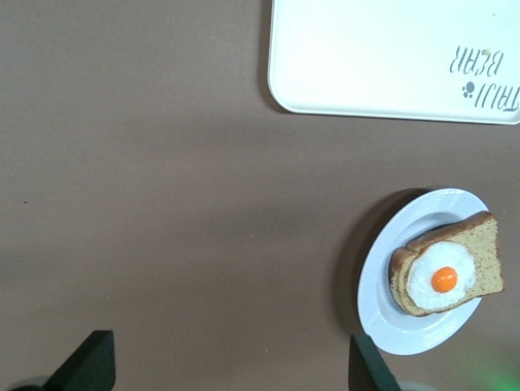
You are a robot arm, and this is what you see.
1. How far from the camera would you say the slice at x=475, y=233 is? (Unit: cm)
48.1
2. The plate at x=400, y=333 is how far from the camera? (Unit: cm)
50.1
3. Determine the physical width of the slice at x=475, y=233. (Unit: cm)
14.4
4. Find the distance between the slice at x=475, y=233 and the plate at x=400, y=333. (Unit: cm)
15.4
